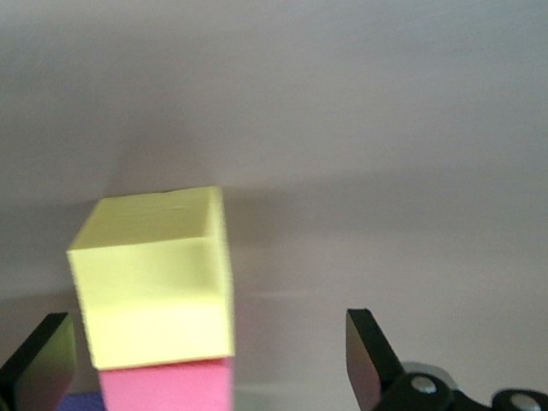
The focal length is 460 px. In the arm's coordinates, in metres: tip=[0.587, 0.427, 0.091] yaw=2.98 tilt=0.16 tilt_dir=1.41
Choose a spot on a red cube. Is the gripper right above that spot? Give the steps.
Red cube: at (168, 399)
Spot straight below the gripper: (214, 274)
Offset right in the image: about -0.023 m
Offset up in the image: about -0.070 m
Image right, in the arm's axes = (cos(yaw), sin(yaw)) = (cos(2.98), sin(2.98)) = (-0.987, 0.161)
Image up, in the arm's axes = (-sin(yaw), cos(yaw)) = (-0.161, -0.987)
Move = offset right * image right + offset up * image up = -0.023 * (-0.987, 0.161) + (-0.070) * (-0.161, -0.987) = (0.034, 0.065) m
Goal = tip + move = (0.587, 0.427) + (0.034, 0.065) = (0.621, 0.492) m
Length of the move = sqrt(0.034^2 + 0.065^2) = 0.073 m
Lined up (within 0.02 m)? 0.073 >= 0.02, so no
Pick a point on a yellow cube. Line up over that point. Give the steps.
Yellow cube: at (156, 274)
Spot straight below the gripper: (214, 274)
Offset right in the image: about -0.023 m
Offset up in the image: about 0.000 m
Image right, in the arm's axes = (cos(yaw), sin(yaw)) = (cos(2.98), sin(2.98)) = (-0.987, 0.161)
Image up, in the arm's axes = (-sin(yaw), cos(yaw)) = (-0.161, -0.987)
Move = offset right * image right + offset up * image up = -0.023 * (-0.987, 0.161) + 0.000 * (-0.161, -0.987) = (0.023, -0.004) m
Goal = tip + move = (0.587, 0.427) + (0.023, -0.004) = (0.610, 0.423) m
Length of the move = sqrt(0.023^2 + (-0.004)^2) = 0.023 m
Lined up already (within 0.02 m)? 0.023 >= 0.02, so no
